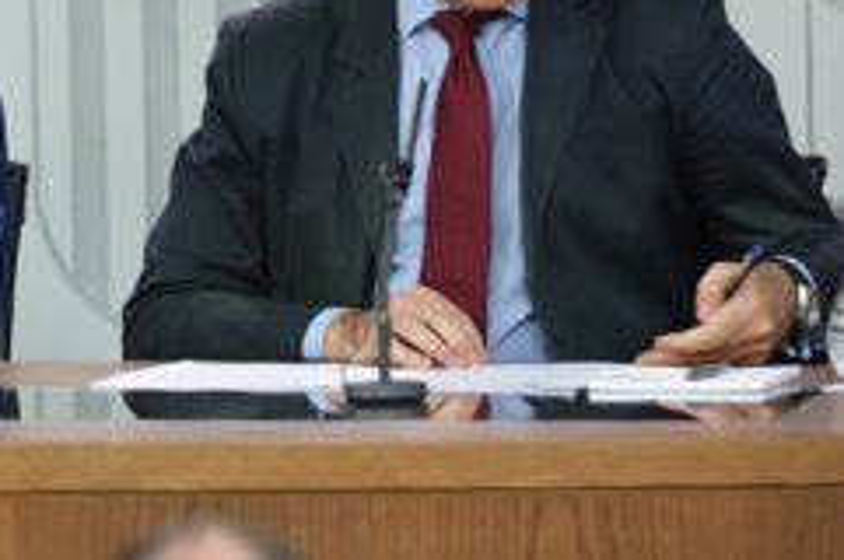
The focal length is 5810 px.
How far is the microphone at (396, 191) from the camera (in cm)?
495.1
